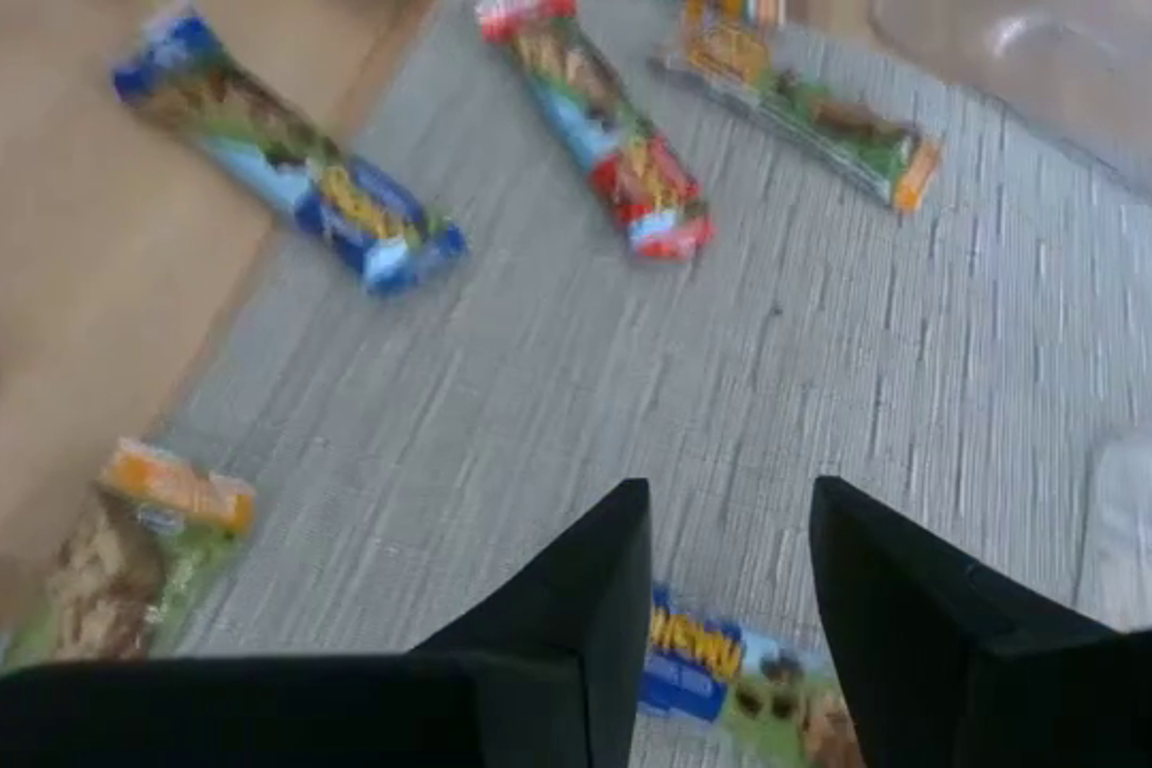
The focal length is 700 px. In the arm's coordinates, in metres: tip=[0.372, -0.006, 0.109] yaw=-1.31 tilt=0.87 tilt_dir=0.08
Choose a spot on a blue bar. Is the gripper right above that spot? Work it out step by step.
Blue bar: at (707, 643)
Going straight down, the gripper lands at: (619, 627)
Error right in the picture ≈ 0.024 m
Error up in the picture ≈ -0.006 m
Picture right, in the arm's axes = (cos(yaw), sin(yaw)) = (cos(-1.31), sin(-1.31)) = (0.258, -0.966)
Picture up, in the arm's axes = (-sin(yaw), cos(yaw)) = (0.966, 0.258)
Move = error right × picture right + error up × picture up = 0.024 × (0.258, -0.966) + (-0.006) × (0.966, 0.258) = (0.000, -0.025) m
Goal = tip + move = (0.372, -0.006) + (0.000, -0.025) = (0.372, -0.031) m
Distance to move = √(0.000² + (-0.025)²) = 0.025 m
Lined up (within 0.02 m)? 0.025 ≥ 0.02, so no
